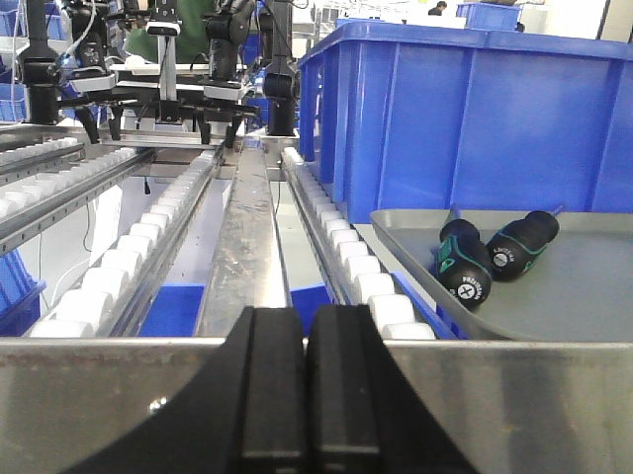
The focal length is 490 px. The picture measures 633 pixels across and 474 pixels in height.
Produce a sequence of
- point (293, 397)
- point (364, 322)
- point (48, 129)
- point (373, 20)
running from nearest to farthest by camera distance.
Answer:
point (293, 397) < point (364, 322) < point (373, 20) < point (48, 129)

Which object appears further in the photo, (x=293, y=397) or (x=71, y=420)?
(x=71, y=420)

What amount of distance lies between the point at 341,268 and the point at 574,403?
19.8 centimetres

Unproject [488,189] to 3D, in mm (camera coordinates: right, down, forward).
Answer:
(166, -24, 443)

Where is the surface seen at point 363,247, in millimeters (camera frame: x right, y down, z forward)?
(45, 25, 373)

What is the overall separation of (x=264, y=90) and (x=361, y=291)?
98.2 centimetres

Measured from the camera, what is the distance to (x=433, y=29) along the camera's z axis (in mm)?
395

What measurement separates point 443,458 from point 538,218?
1.028 ft

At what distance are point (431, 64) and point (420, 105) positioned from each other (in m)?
0.033

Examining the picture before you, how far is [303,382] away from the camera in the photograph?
0.085 metres

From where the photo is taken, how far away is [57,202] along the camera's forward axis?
1.810 feet

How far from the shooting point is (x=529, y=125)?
43.1 cm

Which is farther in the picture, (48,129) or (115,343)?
(48,129)

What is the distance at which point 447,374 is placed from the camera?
0.557 feet

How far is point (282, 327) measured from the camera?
0.334 feet

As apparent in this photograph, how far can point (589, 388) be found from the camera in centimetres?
17.8

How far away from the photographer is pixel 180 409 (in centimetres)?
7.5
